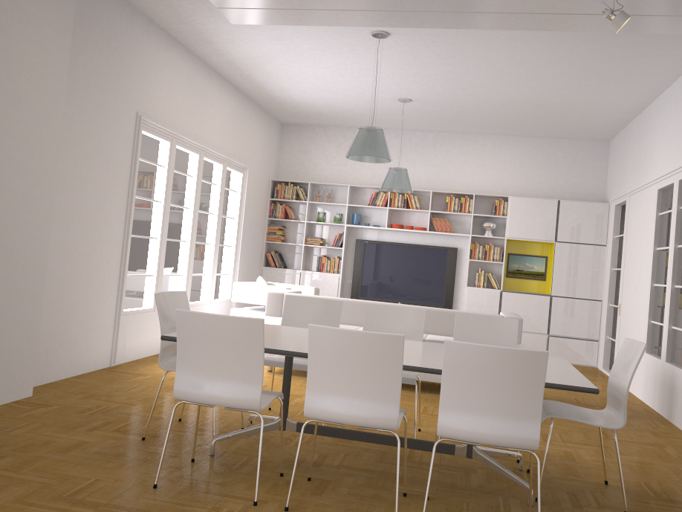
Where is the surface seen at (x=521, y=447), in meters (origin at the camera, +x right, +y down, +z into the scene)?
(0.84, 0.89, 3.11)

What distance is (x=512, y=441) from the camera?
3.09m

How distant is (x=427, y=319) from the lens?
662cm

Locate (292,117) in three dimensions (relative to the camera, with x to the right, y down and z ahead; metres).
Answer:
(-0.80, -2.27, 10.76)

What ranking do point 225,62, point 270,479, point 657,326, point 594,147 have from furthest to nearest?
point 594,147
point 225,62
point 657,326
point 270,479

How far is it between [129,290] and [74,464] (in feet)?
10.9

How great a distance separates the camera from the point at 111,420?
181 inches

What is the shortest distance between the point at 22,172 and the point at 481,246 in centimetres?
721

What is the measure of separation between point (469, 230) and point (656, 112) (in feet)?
11.7

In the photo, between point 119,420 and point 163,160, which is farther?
point 163,160

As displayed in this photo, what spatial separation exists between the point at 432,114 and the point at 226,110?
301 centimetres

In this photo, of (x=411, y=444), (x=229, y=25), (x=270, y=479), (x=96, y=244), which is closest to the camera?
(x=270, y=479)

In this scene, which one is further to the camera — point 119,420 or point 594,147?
point 594,147

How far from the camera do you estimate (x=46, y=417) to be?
450cm

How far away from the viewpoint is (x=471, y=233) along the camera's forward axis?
10.3 meters

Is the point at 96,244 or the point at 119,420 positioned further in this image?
the point at 96,244

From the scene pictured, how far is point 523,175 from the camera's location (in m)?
10.6

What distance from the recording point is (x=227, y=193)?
9252 millimetres

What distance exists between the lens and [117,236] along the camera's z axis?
21.0 ft

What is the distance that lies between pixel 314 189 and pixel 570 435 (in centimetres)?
665

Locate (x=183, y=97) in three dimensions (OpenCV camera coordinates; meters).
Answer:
(-1.80, -1.82, 7.49)

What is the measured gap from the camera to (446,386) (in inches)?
125

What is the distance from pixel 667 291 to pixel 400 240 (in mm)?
4721
